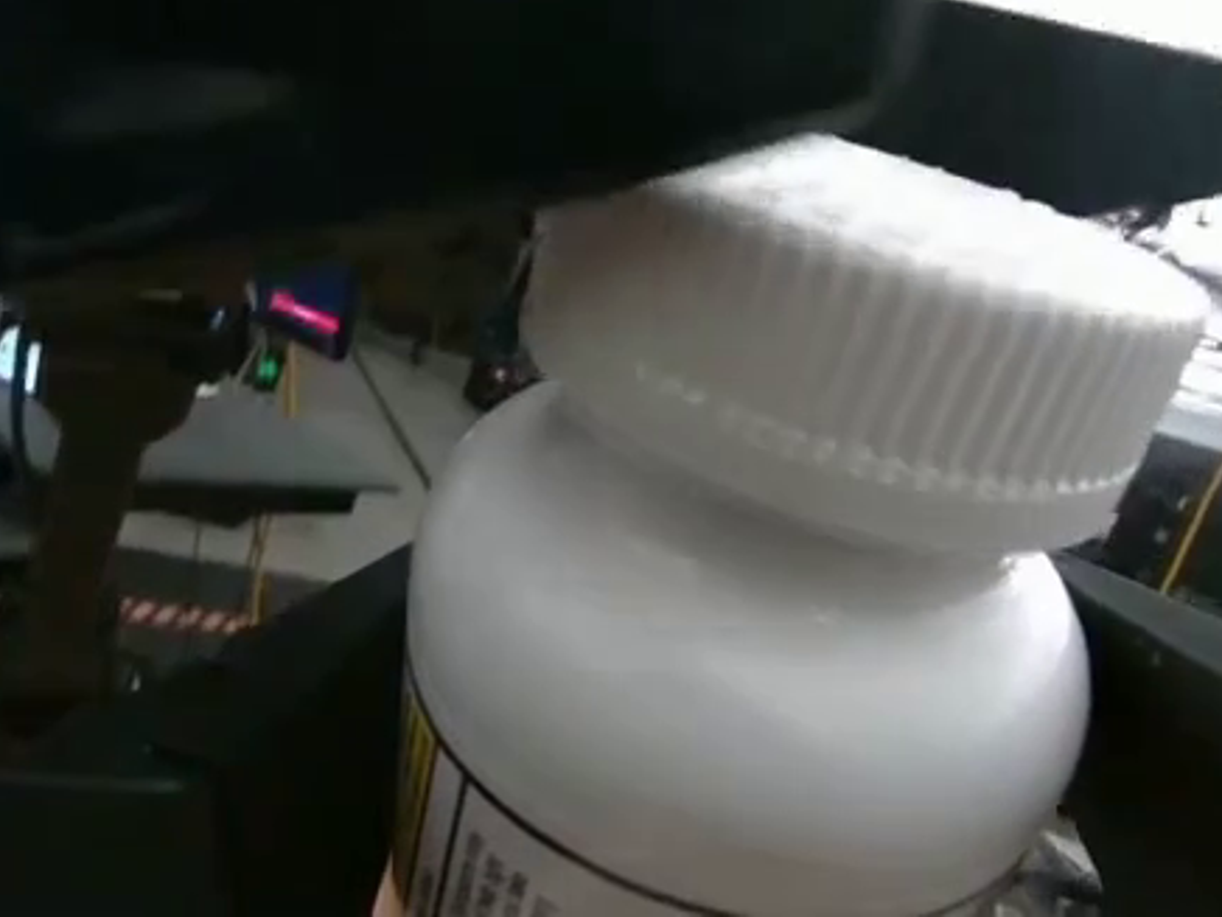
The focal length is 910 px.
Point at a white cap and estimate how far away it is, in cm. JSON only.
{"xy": [881, 343], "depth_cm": 6.2}
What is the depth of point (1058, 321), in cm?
6.2
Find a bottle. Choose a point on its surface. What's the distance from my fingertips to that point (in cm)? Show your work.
Where the fingertips would meet: pixel (734, 571), depth ≈ 10.9 cm
Bottle: pixel (749, 691), depth ≈ 7.0 cm
Ahead = object depth − fingertip depth = 7.0 − 10.9 = -3.9 cm
Right of the fingertips ≈ -0.3 cm
Down from the fingertips ≈ 0.3 cm
Straight-line distance = √(ahead² + right² + down²) = √((-3.9)² + (-0.3)² + 0.3²) = 3.9 cm
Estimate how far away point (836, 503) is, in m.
0.066
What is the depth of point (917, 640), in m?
0.074
